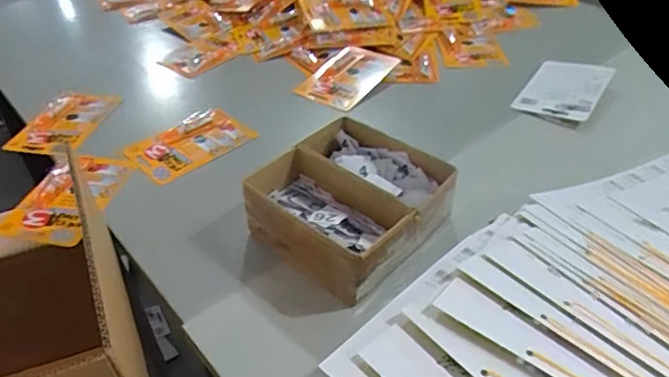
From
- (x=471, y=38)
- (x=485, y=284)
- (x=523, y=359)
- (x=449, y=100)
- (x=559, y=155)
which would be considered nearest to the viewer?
(x=523, y=359)

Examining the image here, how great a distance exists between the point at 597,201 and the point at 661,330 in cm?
20.0

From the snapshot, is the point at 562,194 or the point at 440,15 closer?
the point at 562,194

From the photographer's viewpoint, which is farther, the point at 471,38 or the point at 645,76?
the point at 471,38

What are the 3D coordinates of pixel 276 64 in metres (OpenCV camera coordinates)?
(-0.101, -0.214, 0.917)

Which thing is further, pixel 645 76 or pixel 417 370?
pixel 645 76

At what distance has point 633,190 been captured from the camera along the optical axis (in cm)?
62.4

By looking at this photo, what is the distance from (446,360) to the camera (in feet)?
1.311

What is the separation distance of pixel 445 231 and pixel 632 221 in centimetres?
19.2

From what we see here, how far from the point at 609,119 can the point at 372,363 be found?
55.4cm

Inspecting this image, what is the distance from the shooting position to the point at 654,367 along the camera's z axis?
39.5cm

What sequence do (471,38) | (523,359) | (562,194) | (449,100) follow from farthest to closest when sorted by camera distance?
1. (471,38)
2. (449,100)
3. (562,194)
4. (523,359)

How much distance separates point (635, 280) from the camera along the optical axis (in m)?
0.475

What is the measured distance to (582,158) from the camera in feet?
2.382

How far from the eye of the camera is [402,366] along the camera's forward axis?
1.304 feet

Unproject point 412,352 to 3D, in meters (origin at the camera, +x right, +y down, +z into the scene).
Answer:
(0.058, 0.123, 0.404)

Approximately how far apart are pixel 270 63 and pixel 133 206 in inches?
14.31

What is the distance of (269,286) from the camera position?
21.90 inches

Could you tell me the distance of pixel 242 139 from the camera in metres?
0.751

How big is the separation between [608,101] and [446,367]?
0.557 meters

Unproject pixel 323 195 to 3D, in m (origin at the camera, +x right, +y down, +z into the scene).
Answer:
(-0.013, 0.008, 0.620)

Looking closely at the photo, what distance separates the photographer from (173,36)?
3.408ft

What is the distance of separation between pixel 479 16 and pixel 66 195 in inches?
30.00
